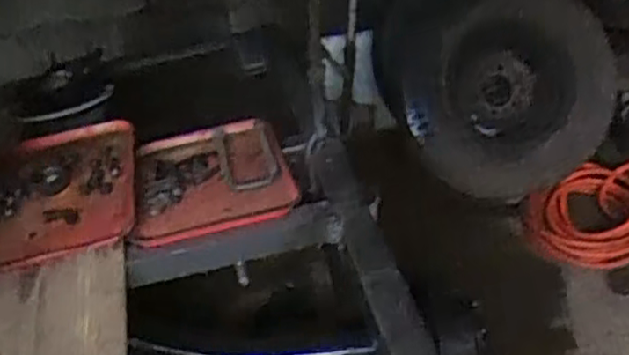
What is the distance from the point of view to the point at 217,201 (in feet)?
3.89

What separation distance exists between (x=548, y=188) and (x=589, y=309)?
0.53 m

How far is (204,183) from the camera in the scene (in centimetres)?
125.1

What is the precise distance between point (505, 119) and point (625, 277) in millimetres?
579

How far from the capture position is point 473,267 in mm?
1693

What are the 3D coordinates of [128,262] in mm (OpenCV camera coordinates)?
(-297, 135, 1097)

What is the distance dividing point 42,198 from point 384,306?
60.0 cm

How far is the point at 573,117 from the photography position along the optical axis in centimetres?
217.3

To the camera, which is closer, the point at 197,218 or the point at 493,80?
the point at 197,218

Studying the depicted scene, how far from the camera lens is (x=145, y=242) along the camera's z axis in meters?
1.10

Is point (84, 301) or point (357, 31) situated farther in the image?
point (357, 31)

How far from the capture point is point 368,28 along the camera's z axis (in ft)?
7.79

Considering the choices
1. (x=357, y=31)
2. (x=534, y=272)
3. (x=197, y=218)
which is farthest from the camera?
(x=357, y=31)

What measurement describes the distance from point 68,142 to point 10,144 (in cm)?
10.2

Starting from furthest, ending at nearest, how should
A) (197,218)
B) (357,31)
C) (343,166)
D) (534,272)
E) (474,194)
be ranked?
1. (357,31)
2. (474,194)
3. (534,272)
4. (343,166)
5. (197,218)

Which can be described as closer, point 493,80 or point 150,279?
point 150,279

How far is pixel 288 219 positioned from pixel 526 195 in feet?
4.00

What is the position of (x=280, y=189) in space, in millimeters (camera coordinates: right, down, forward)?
(-59, 21, 1191)

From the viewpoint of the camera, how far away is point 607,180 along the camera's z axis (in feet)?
6.55

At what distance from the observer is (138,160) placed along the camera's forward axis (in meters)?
1.35

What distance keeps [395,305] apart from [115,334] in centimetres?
41.4

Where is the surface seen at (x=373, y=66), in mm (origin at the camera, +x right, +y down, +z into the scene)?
(196, -369, 2341)

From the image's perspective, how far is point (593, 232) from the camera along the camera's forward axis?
74.12 inches
